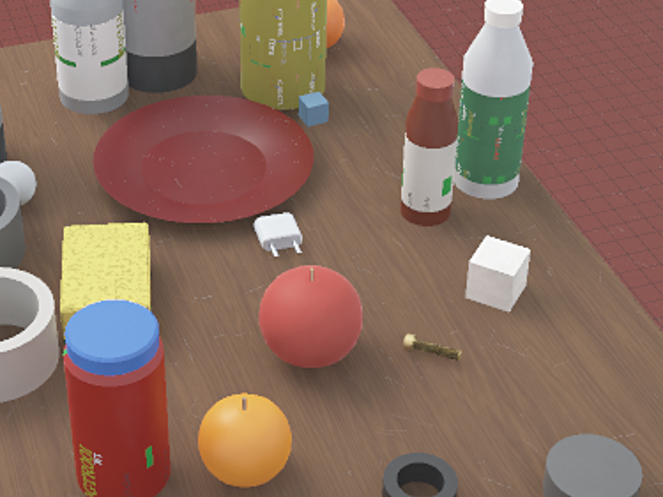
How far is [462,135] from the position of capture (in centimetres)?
128.0

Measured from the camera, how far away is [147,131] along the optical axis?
1352mm

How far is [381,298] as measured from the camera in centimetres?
119.7

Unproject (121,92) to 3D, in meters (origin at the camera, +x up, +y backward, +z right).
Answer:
(0.145, -1.394, -0.196)

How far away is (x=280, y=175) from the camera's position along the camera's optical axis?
1303mm

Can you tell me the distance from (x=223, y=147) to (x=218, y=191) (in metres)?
0.07

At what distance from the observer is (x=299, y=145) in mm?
1333

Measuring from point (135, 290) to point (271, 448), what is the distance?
0.644 feet

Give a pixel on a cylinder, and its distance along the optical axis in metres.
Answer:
(591,481), 1.020 metres

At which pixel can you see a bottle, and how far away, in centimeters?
(89, 32), 133.5 centimeters

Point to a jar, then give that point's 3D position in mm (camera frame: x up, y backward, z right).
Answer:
(283, 20), at (203, -1333, -42)

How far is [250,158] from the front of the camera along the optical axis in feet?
4.38

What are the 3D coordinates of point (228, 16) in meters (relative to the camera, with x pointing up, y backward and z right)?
(0.237, -1.534, -0.105)

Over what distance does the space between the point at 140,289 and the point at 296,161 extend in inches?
9.30

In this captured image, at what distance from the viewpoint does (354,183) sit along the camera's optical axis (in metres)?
1.31

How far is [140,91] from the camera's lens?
55.98 inches

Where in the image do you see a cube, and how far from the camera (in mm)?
(497, 273), 1170 mm

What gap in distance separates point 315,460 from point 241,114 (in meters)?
0.42
